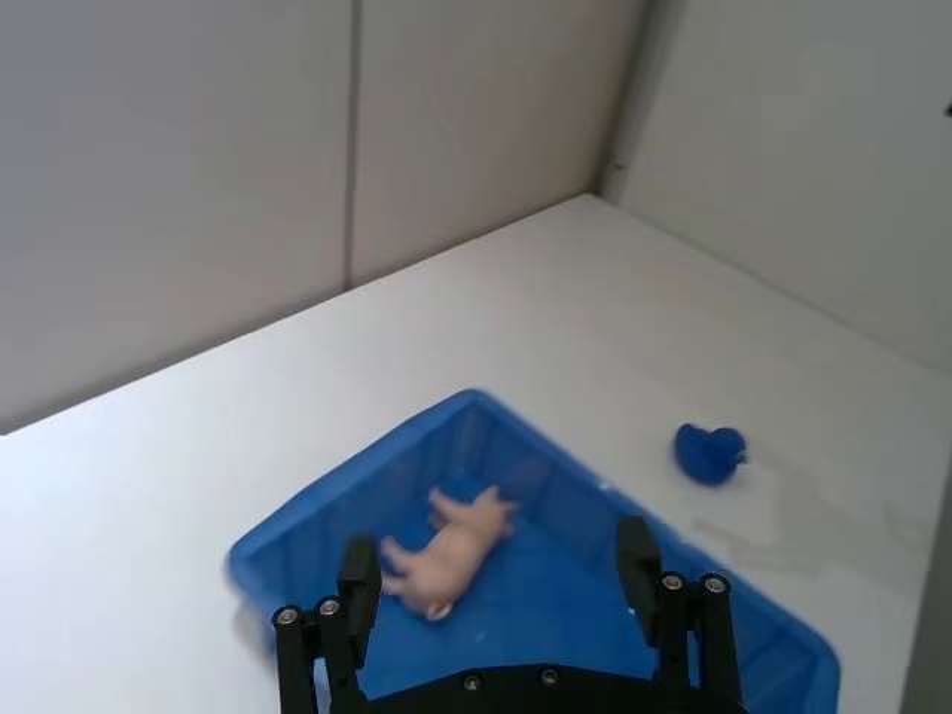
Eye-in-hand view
Please work out how wide the blue toy is. [millimeters] Tell me briefly. -> Around 49 millimeters, I'd say.
what's the real distance the box seen at (x=521, y=461) to the blue toy seen at (x=708, y=452)
[millimeters] Tell me briefly. -> Approximately 158 millimeters.
Pick the nearer of the box and the blue toy. Answer in a sentence. -> The box is nearer the lens.
